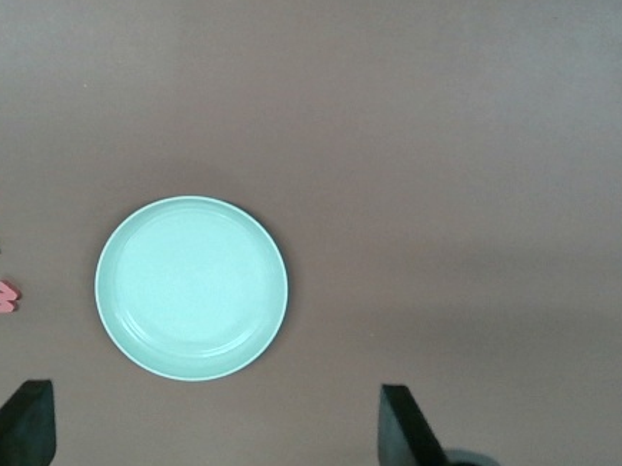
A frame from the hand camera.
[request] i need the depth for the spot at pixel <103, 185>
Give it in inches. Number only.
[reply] 22.0
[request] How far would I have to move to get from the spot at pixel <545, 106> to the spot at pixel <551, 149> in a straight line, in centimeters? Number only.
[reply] 4.5
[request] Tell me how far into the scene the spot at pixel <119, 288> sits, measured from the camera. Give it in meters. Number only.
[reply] 0.575
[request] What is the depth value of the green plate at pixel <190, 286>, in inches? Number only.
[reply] 23.0
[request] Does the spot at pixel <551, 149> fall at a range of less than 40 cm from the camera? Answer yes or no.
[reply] no
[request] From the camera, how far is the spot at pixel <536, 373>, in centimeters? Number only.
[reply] 63.9
